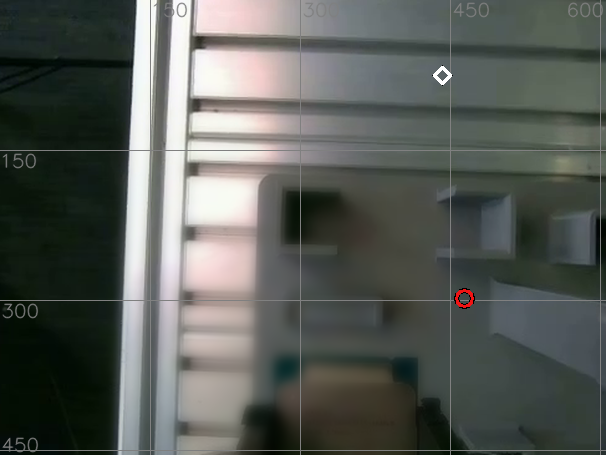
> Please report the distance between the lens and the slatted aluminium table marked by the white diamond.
30.6 cm
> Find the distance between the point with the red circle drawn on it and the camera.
29.4 cm
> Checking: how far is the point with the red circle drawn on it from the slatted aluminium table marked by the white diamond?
13.8 cm
